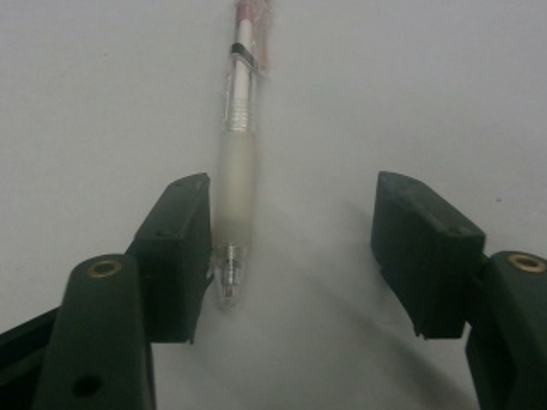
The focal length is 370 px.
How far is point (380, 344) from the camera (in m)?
0.09
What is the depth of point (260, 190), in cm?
11.9
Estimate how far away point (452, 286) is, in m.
0.07
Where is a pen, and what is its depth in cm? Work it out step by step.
Pixel: (238, 149)
Endpoints: (219, 151), (255, 153)
Apparent size = √((255 - 219)² + (153 - 151)²) = 36 px
True size ≈ 1.2 cm
Distance from the camera = focal length · true size / apparent size = 370 · 1.2 / 36 = 12.3 cm
